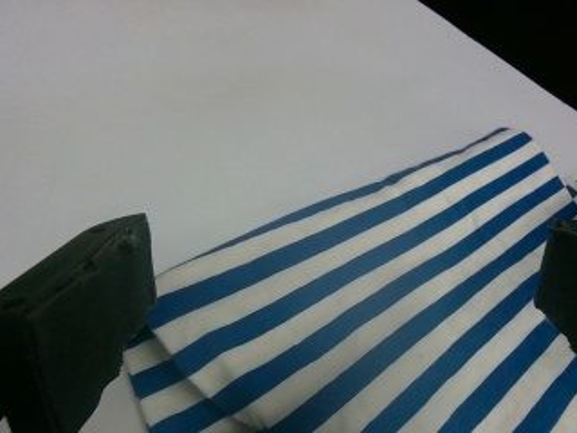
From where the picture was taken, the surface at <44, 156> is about 197 mm away.
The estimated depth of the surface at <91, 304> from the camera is 68 mm.
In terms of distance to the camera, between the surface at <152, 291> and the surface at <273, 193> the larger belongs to the surface at <273, 193>.
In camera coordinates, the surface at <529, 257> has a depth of 209 mm.
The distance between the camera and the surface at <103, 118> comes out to 223 mm.
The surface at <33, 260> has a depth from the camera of 163 mm.
